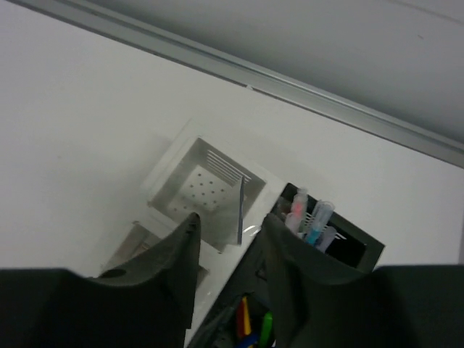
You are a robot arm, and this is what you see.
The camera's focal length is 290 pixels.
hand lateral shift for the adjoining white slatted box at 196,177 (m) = 0.046 to the left
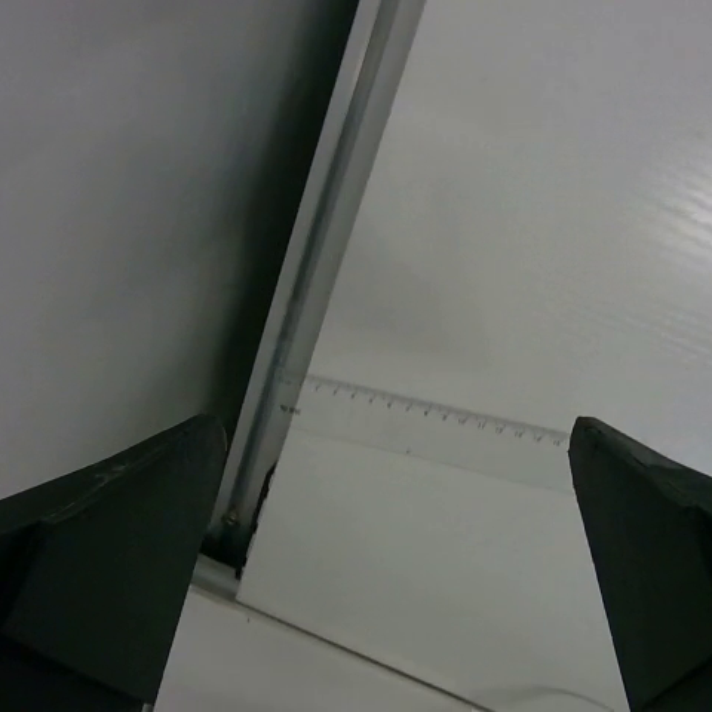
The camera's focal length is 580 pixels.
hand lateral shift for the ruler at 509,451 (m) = 0.055 to the right
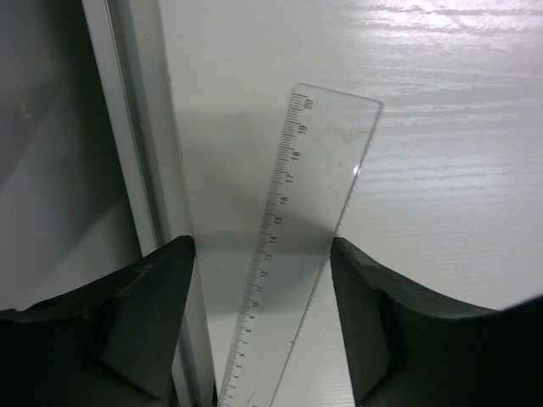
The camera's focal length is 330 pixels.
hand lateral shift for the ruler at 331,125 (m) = 0.027 to the right
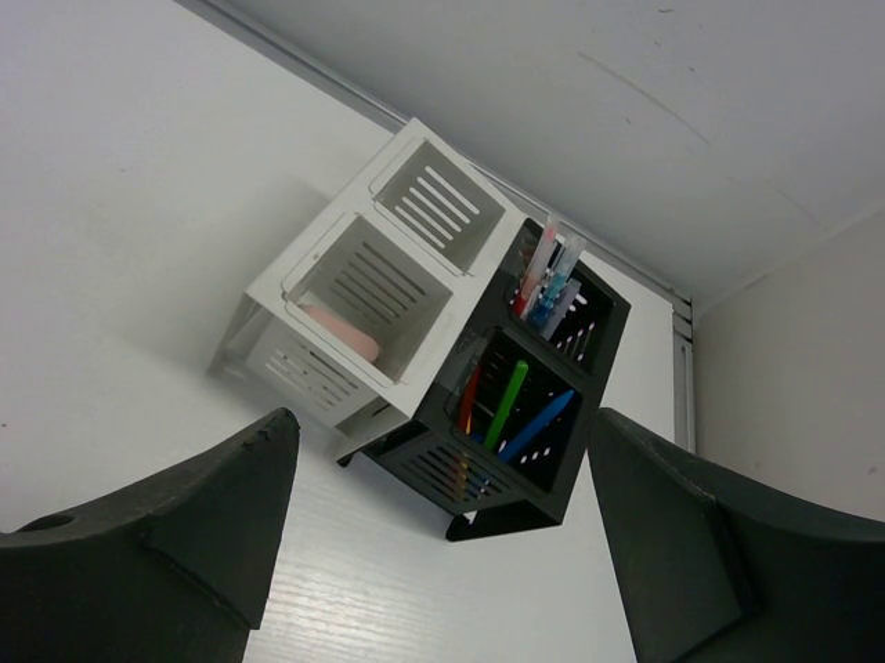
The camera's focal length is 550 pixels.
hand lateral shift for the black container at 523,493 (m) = 0.045 to the right
